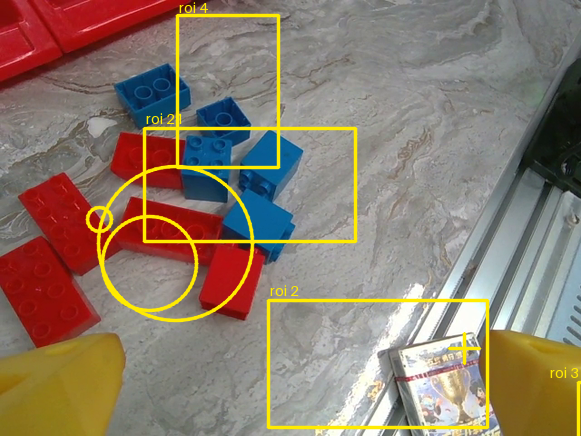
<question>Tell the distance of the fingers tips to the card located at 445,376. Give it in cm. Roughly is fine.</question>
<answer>18</answer>
